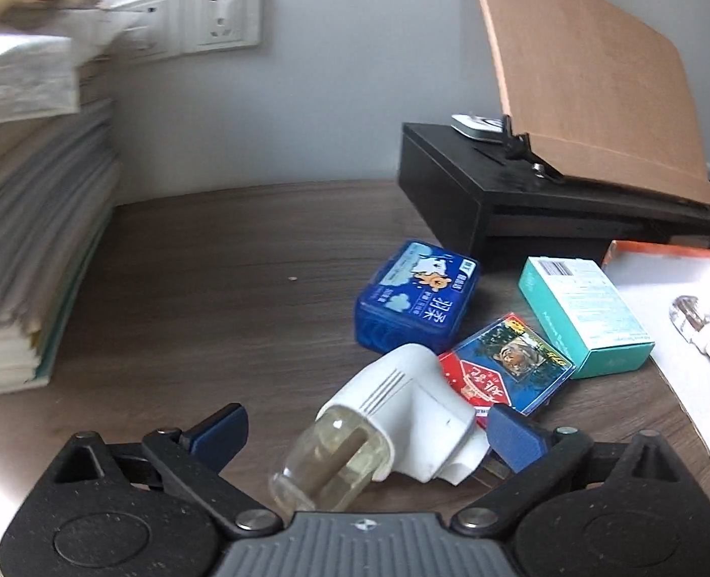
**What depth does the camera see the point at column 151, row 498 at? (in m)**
0.058

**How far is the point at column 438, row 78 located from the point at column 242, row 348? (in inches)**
14.3

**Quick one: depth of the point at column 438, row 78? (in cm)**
38.4

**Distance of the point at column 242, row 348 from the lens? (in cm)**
22.3

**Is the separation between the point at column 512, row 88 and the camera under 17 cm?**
No.

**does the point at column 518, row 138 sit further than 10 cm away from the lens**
Yes.

